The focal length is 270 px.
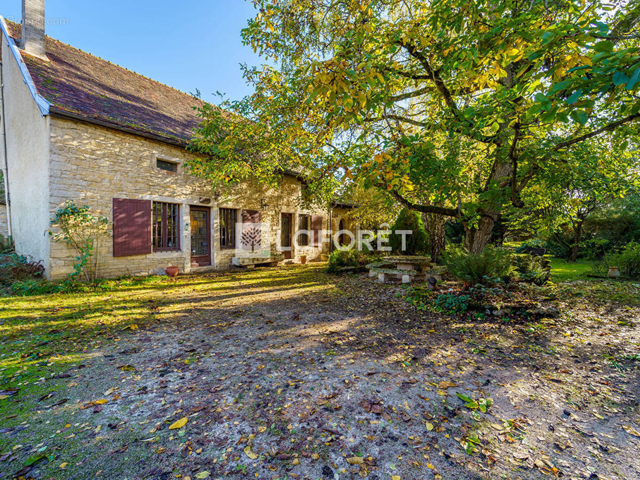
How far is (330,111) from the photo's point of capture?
3.01 meters

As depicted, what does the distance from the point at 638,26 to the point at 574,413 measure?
722 centimetres

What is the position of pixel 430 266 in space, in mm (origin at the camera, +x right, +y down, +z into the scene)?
(3380, 818, 8222)

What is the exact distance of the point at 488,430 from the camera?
2023 mm

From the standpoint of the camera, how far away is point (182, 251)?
900cm

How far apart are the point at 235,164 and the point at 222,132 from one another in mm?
995

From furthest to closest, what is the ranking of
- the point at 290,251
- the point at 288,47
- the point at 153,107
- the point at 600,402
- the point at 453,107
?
the point at 290,251 → the point at 153,107 → the point at 288,47 → the point at 453,107 → the point at 600,402

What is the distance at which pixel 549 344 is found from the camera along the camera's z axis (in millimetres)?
3653

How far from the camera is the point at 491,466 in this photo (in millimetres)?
1709

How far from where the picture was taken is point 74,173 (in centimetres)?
684

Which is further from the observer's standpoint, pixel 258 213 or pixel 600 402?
pixel 258 213

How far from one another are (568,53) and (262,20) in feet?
16.0

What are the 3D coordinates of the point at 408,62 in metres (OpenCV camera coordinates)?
(1.75, -3.50, 5.32)

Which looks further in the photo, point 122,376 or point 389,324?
point 389,324

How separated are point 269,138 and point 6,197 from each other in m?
9.57

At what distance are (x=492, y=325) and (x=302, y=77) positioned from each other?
5274 millimetres

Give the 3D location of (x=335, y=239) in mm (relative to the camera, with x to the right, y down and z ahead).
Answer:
(900, -13, 15363)

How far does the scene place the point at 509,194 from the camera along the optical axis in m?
4.95

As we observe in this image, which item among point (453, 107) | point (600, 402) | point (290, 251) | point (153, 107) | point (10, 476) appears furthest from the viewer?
point (290, 251)

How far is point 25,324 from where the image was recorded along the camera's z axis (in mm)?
4249

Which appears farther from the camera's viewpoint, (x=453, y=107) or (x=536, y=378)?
(x=453, y=107)

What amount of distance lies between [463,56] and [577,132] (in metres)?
3.99

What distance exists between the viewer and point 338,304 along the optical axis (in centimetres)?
573
